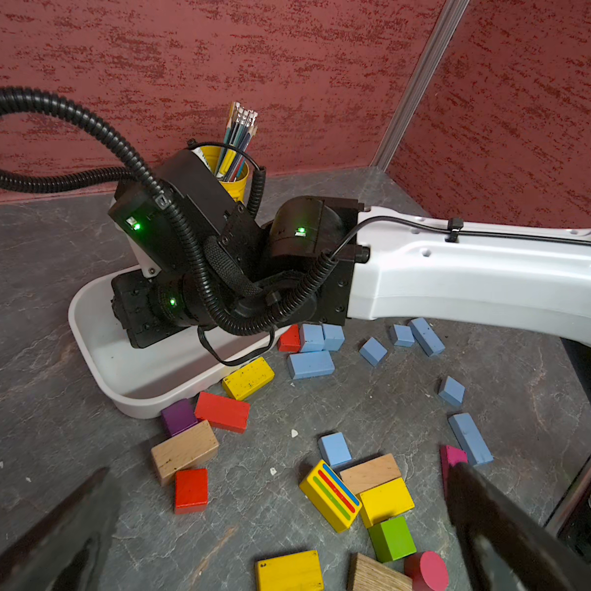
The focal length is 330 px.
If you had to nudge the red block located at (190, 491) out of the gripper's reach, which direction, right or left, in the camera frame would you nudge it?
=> left
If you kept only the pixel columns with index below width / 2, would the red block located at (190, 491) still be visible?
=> yes
